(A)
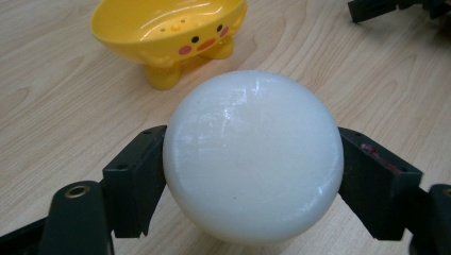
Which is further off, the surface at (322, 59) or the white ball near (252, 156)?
the surface at (322, 59)
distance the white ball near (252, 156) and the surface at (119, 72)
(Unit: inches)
6.8 inches
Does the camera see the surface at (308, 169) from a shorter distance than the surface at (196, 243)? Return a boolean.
true
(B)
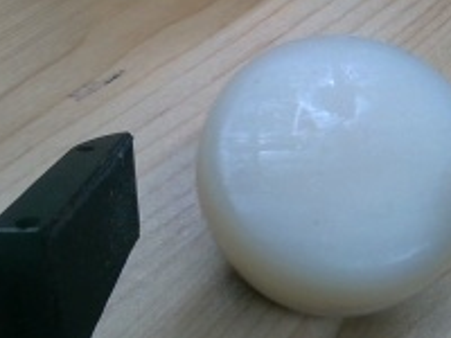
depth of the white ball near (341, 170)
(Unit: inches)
3.9 inches
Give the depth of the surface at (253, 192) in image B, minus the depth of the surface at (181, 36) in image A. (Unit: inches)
-1.9 inches
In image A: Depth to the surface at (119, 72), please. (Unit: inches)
8.0 inches
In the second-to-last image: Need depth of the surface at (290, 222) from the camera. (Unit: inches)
2.8 inches
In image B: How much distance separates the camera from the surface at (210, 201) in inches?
4.1 inches
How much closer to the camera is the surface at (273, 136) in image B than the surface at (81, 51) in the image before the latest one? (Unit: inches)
4.3 inches
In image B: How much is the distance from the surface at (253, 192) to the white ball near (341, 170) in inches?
0.7 inches
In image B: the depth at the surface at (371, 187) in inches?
3.9 inches
